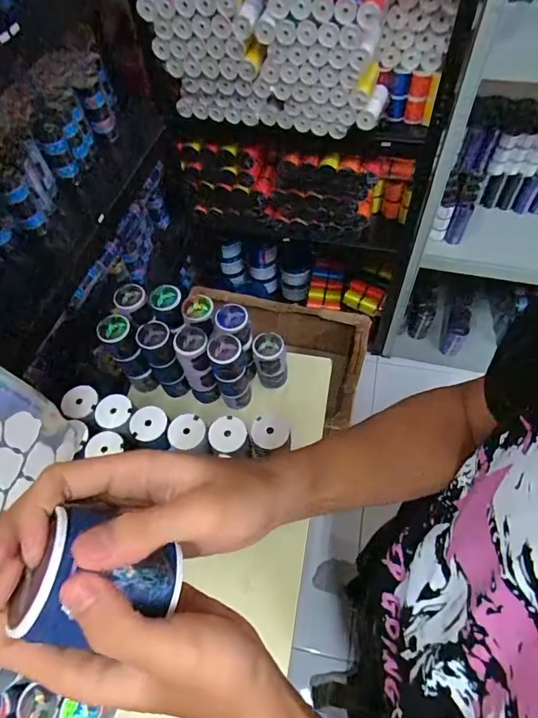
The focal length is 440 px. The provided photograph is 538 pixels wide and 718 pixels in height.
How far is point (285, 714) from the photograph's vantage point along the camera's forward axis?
21.9cm

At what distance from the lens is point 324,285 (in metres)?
1.664

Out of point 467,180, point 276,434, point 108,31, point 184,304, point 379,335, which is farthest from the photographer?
point 379,335

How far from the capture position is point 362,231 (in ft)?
4.454

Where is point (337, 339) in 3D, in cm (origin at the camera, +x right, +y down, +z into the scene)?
(22.1, -6.3, 143.0)

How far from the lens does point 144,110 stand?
1.123 m

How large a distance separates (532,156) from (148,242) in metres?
1.093

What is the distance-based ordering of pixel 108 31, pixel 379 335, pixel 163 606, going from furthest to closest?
pixel 379 335 → pixel 108 31 → pixel 163 606

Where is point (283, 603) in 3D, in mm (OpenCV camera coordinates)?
(43, 725, 1313)

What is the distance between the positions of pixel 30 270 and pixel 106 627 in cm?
91.3

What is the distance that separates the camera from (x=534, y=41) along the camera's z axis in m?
0.891

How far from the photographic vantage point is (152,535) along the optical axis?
0.665 feet

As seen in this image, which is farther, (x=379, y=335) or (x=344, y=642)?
(x=379, y=335)

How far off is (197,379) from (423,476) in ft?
1.646

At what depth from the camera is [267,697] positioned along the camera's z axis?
215 mm

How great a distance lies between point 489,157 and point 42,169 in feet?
3.674

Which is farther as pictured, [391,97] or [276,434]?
[391,97]

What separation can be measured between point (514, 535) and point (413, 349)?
4.948 feet

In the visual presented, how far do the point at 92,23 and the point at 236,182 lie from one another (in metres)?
0.481

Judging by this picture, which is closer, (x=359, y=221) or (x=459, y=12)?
(x=459, y=12)

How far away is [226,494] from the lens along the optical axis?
0.753 feet

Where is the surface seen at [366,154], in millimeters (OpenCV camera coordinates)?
(240, -500, 1088)

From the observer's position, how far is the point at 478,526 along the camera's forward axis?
29.6 centimetres
